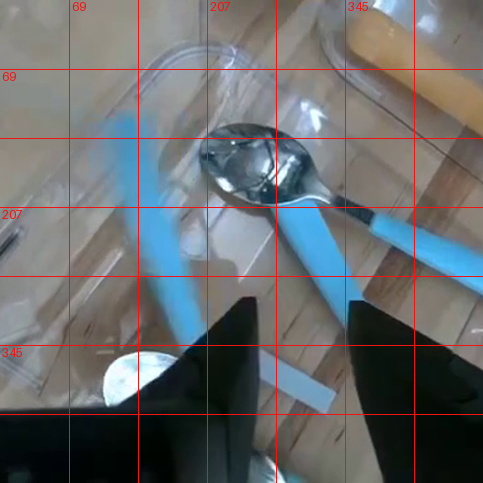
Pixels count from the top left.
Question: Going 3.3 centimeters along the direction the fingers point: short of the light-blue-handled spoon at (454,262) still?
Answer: Yep.

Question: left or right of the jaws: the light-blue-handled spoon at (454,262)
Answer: Right.

